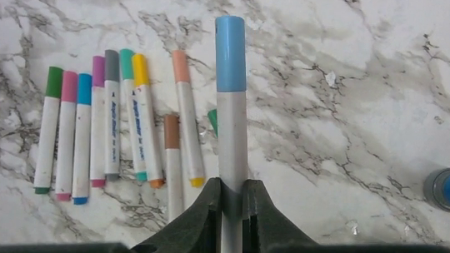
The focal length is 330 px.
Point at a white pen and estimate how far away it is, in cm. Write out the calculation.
Pixel: (67, 121)
Edges: (63, 200), (70, 71)
Size in the image = sqrt((70 - 63)^2 + (200 - 71)^2) = 129 px
Actual size: about 12.2 cm
Distance = focal length * actual size / size in the image = 330 * 12.2 / 129 = 31.2 cm
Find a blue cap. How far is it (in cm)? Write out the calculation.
Pixel: (229, 27)
Edges: (229, 15), (231, 91)
Size in the image = sqrt((231 - 229)^2 + (91 - 15)^2) = 76 px
Actual size: about 3.0 cm
Distance = focal length * actual size / size in the image = 330 * 3.0 / 76 = 13.0 cm
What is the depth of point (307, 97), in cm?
27.7
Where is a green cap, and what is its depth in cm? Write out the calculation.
Pixel: (53, 91)
Edges: (52, 96), (57, 67)
Size in the image = sqrt((57 - 52)^2 + (96 - 67)^2) = 29 px
Actual size: about 2.9 cm
Distance = focal length * actual size / size in the image = 330 * 2.9 / 29 = 33.0 cm
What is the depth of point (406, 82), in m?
0.264
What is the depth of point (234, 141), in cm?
13.6
